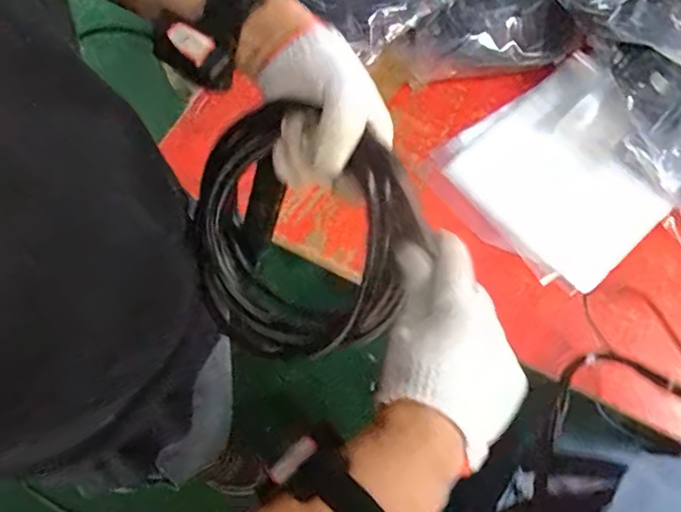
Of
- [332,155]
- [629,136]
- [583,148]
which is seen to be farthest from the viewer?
[583,148]

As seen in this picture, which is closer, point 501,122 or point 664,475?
point 664,475

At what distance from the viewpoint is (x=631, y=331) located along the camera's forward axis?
0.794m

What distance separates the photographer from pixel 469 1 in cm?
92.1

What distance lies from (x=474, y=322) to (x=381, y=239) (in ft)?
0.303

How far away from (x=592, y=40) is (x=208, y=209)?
28.94 inches

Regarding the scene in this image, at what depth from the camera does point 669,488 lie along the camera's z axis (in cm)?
41.6

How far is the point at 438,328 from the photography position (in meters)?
0.377

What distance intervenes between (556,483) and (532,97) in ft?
1.945

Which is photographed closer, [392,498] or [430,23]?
[392,498]

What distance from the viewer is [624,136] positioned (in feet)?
2.652

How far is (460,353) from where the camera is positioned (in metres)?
0.370

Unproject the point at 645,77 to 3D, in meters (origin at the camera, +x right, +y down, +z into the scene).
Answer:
(0.463, -0.270, 0.854)

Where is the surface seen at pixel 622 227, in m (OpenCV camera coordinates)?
(0.434, -0.044, 0.867)

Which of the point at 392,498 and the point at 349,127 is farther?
the point at 349,127

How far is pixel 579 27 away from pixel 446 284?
729 mm

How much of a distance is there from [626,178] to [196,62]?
2.282 ft

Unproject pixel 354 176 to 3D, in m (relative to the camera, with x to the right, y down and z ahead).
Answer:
(0.010, -0.060, 0.422)

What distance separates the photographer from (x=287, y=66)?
17.04 inches

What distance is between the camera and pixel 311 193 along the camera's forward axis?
851 millimetres

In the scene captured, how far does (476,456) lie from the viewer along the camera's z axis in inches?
14.53

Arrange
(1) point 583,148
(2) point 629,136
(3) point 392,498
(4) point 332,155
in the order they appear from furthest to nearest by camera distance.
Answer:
(1) point 583,148 → (2) point 629,136 → (4) point 332,155 → (3) point 392,498

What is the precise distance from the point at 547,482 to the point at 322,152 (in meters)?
0.414
